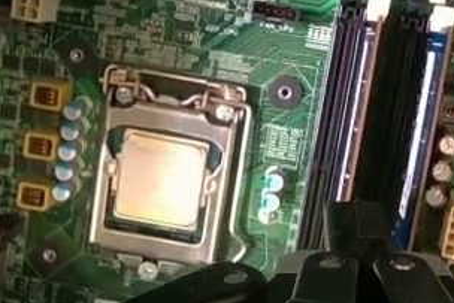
<question>How wide is the processor socket at (176, 130) from the gripper's point of view? Reply in plain English.</question>
<answer>5.0 centimetres</answer>
